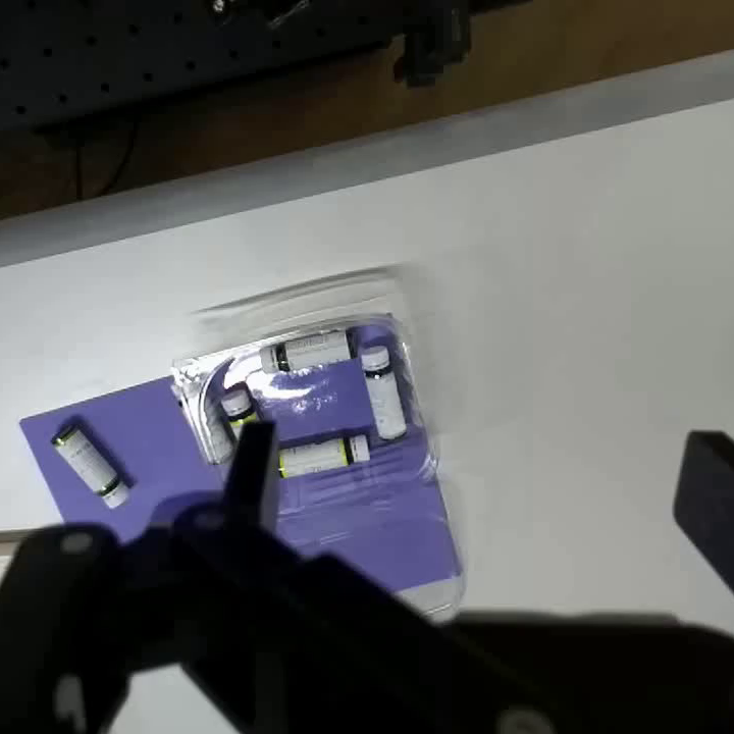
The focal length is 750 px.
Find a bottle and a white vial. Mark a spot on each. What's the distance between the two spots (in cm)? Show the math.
Bottle: pixel (317, 350), depth ≈ 60.8 cm
White vial: pixel (375, 360), depth ≈ 61.7 cm
Difference across the image ≈ 4.8 cm
Depth difference = 61.7 - 60.8 = 0.9 cm
Distance = √(difference across the image² + depth difference²) = √(4.8² + 0.9²) = 4.9 cm
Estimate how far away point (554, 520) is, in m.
0.696
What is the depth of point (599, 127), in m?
0.589
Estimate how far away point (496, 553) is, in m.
0.703
